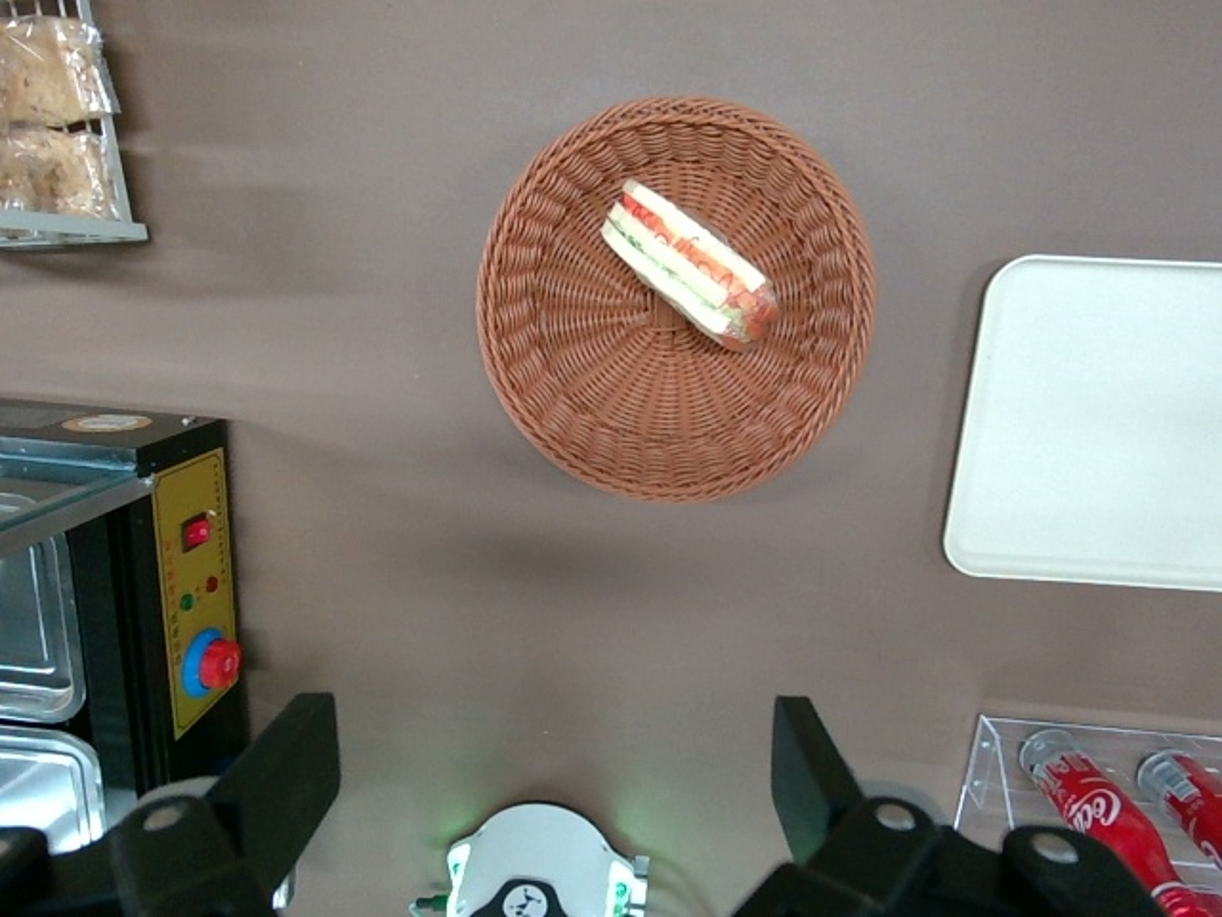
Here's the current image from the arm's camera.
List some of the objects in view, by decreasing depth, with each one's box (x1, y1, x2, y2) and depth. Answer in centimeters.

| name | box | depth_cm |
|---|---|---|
| clear plastic bin | [955, 714, 1222, 894] | 69.7 |
| white tray | [943, 256, 1222, 590] | 60.7 |
| brown wicker basket | [477, 97, 874, 502] | 60.5 |
| red soda bottle | [1020, 730, 1212, 917] | 58.8 |
| black yellow toaster oven | [0, 399, 250, 850] | 56.4 |
| bagged bread | [0, 128, 120, 220] | 55.4 |
| gray wire rack | [0, 0, 149, 250] | 54.2 |
| bagged bread | [0, 15, 116, 126] | 54.0 |
| wrapped sandwich | [601, 180, 781, 350] | 48.1 |

